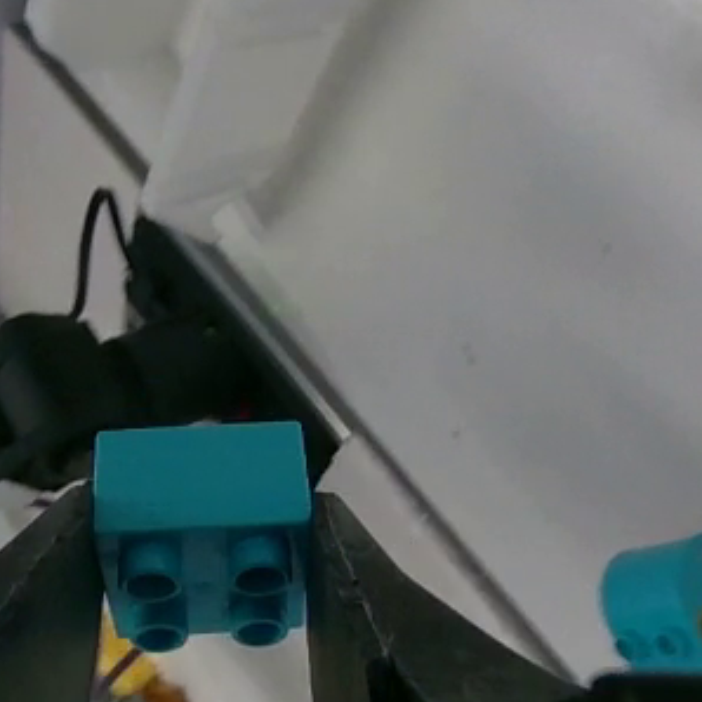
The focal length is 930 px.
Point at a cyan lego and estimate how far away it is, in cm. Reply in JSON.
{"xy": [203, 505], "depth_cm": 13.7}
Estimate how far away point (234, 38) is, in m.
0.345
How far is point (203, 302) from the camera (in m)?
0.530
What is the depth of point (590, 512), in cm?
36.1
